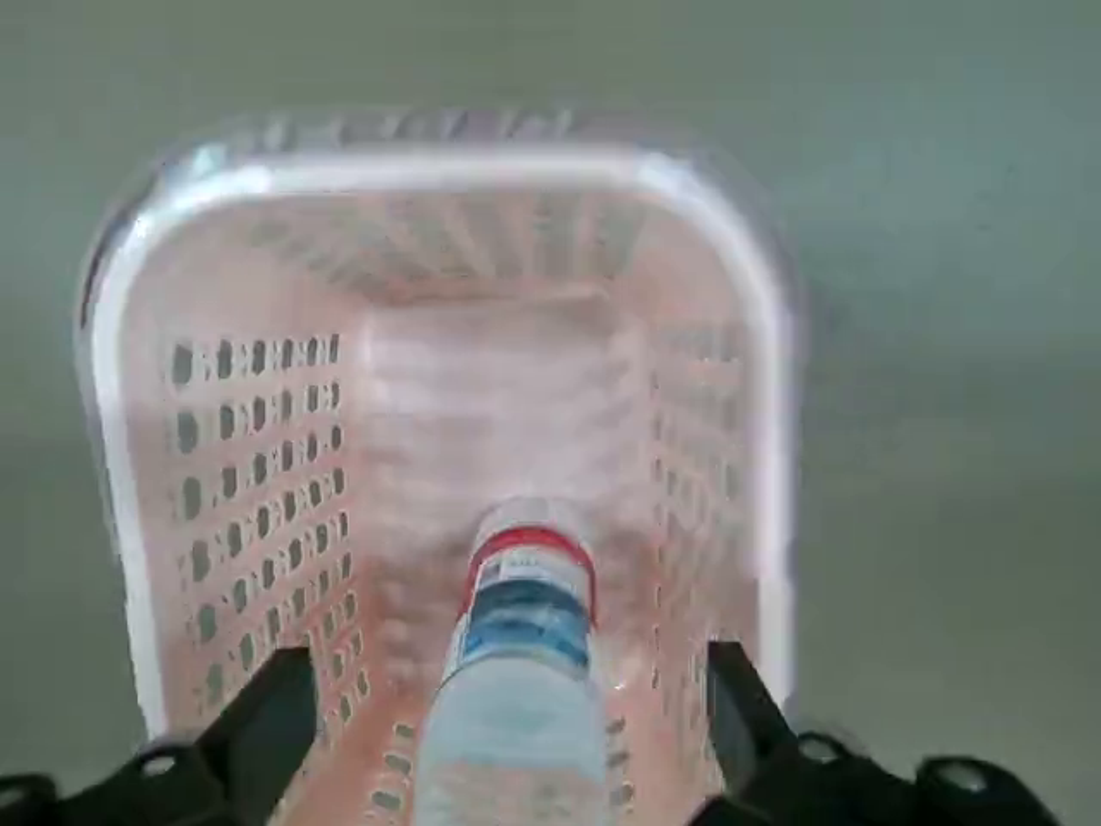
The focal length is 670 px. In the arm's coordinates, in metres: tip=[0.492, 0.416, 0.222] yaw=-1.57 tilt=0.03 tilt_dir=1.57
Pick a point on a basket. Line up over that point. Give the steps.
Basket: at (369, 327)
Spot straight below the gripper: (550, 480)
Error right in the image ≈ -0.088 m
Error up in the image ≈ 0.078 m
Image right, in the arm's axes = (cos(yaw), sin(yaw)) = (cos(-1.57), sin(-1.57)) = (0.001, -1.000)
Image up, in the arm's axes = (-sin(yaw), cos(yaw)) = (1.000, 0.001)
Move = error right × image right + error up × image up = -0.088 × (0.001, -1.000) + 0.078 × (1.000, 0.001) = (0.078, 0.088) m
New position = tip + move = (0.492, 0.416) + (0.078, 0.088) = (0.570, 0.504) m
Distance to move = √(0.078² + 0.088²) = 0.118 m
Lined up before the move (within 0.02 m)? 0.118 ≥ 0.02, so no
